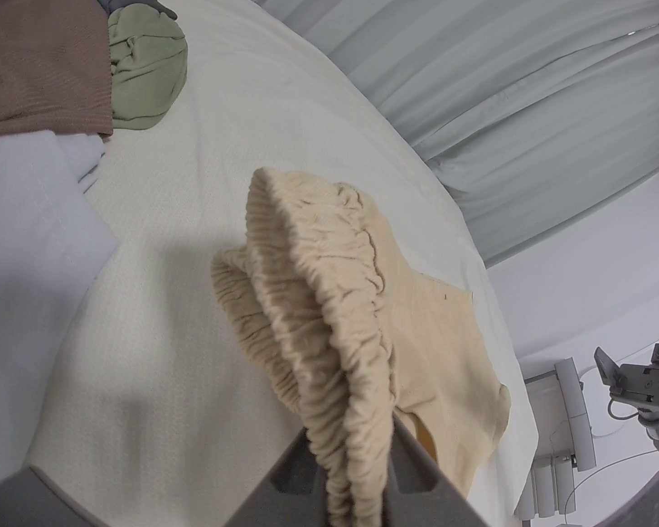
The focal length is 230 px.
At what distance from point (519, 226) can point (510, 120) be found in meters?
0.894

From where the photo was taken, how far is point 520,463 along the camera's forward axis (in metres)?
0.343

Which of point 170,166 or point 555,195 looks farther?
point 555,195

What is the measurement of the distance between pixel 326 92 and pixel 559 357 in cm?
272.2

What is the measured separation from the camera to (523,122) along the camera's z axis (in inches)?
35.93

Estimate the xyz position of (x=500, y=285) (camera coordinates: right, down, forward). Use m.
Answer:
(1.492, 0.168, 1.745)

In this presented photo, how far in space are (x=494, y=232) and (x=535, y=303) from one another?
714 millimetres

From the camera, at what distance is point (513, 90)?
0.795m

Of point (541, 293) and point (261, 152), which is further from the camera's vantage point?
point (541, 293)

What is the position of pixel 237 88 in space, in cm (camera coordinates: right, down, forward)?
(-10.7, -19.9, 22.7)

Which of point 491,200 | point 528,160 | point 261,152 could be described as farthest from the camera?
point 491,200

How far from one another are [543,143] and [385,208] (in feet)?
4.730

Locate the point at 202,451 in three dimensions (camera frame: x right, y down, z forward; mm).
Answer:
(-58, 81, 78)

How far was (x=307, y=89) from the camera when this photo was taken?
0.385m

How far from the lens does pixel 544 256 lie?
1506 millimetres

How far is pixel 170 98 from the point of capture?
14.4cm

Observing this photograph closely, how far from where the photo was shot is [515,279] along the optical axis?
165.9cm

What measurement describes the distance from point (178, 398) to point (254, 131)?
0.227 meters

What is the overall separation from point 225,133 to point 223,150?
2.4 centimetres

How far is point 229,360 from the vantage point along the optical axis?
0.110 m

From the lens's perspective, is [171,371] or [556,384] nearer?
[171,371]

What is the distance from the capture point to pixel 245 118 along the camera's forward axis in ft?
0.698

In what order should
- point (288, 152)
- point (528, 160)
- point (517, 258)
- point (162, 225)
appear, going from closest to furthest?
point (162, 225), point (288, 152), point (528, 160), point (517, 258)
